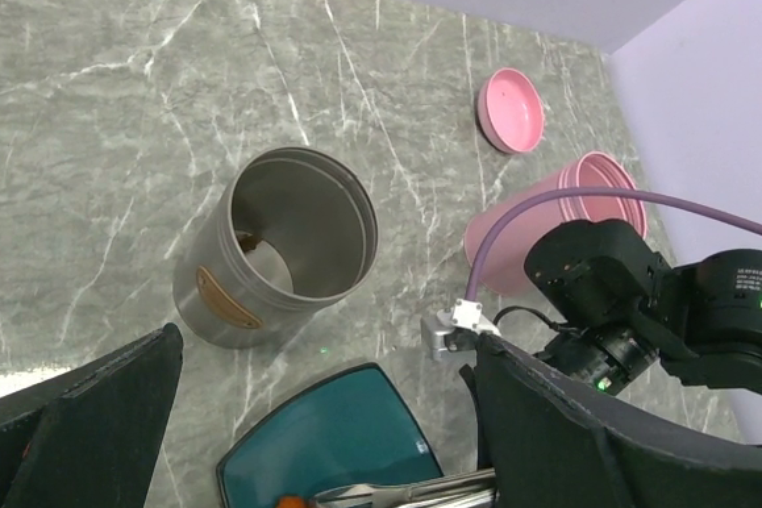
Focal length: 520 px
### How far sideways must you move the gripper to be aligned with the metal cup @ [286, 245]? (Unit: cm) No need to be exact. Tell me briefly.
Roughly 5 cm left.

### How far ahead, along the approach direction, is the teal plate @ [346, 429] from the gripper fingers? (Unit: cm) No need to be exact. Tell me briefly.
10 cm forward.

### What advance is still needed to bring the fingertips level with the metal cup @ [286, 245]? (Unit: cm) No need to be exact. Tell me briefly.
23 cm along the approach axis.

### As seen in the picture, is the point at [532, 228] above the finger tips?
Yes.

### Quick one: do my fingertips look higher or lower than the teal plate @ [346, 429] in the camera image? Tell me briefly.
In the camera image, the fingertips appear higher than the teal plate @ [346, 429].

